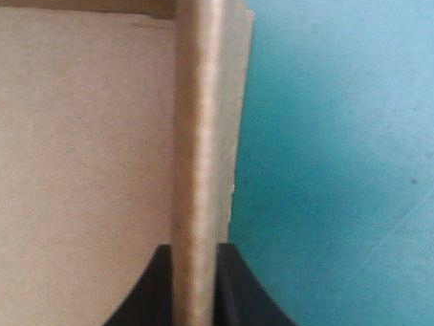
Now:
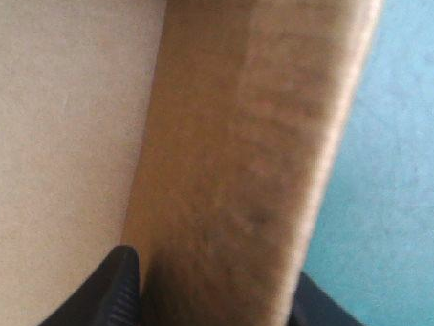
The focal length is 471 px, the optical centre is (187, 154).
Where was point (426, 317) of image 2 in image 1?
out of view
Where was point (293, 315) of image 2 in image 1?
on the gripper
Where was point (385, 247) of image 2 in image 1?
out of view
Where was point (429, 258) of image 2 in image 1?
out of view
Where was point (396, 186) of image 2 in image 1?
hidden
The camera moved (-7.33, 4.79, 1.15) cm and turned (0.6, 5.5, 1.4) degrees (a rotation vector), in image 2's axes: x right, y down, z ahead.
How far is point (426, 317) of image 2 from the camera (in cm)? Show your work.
In image 1: out of view, so can't triangulate
Depth ≈ 17.2 cm
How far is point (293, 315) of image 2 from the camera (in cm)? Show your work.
In image 1: it moves with the camera, so can't triangulate
Depth ≈ 8.5 cm
